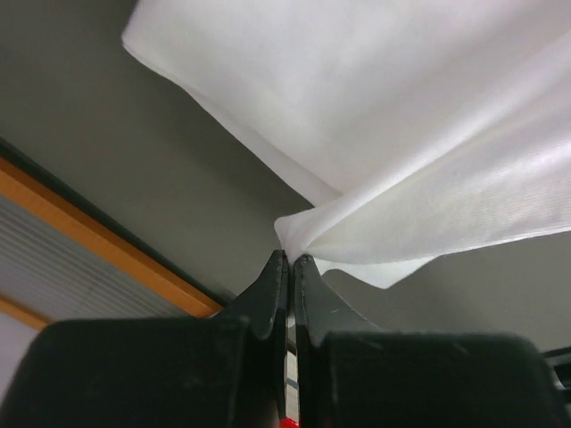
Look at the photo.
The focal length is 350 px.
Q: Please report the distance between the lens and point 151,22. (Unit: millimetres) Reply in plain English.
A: Point 151,22 is at a depth of 148 millimetres.
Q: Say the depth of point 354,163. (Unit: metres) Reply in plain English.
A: The estimated depth of point 354,163 from the camera is 0.176 metres.
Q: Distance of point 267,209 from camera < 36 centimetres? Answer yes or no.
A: yes
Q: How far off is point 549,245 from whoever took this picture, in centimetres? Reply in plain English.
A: In this image, the depth of point 549,245 is roughly 18.9 centimetres.
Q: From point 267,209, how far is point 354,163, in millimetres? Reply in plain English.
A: Going straight from point 267,209 to point 354,163 covers 61 millimetres.
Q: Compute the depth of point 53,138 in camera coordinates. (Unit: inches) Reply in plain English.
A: Relative to the camera, point 53,138 sits at a depth of 8.1 inches.
